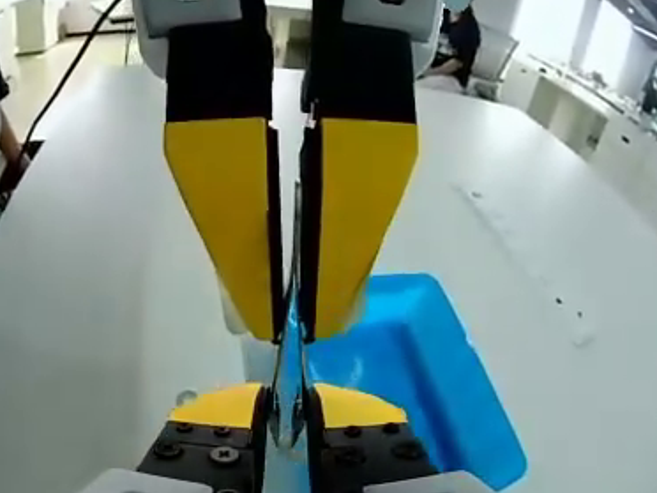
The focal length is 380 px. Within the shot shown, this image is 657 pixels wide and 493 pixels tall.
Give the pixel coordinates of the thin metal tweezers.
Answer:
(285, 398)

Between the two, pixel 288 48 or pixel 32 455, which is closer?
pixel 32 455

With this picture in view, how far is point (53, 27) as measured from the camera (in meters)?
2.79

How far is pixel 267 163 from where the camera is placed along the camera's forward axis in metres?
0.07

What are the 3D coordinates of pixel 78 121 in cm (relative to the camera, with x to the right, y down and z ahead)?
(-36.8, -18.2, 44.0)

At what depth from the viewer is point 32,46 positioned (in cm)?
261.5

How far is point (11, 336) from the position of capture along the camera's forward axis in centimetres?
19.8

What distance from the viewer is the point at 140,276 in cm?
27.9

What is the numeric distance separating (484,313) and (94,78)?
0.76 m

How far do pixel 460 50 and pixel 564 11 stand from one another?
3.22 meters

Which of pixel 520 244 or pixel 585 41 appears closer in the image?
pixel 520 244

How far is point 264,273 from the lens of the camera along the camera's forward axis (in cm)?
7.4

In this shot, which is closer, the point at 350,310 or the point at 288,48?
the point at 350,310

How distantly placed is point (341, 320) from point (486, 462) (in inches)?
7.80

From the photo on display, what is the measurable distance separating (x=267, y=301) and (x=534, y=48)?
5066mm

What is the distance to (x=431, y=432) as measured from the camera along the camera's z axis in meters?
0.23

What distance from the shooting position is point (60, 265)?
260 millimetres

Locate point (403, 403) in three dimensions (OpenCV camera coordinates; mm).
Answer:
(56, 113, 249)
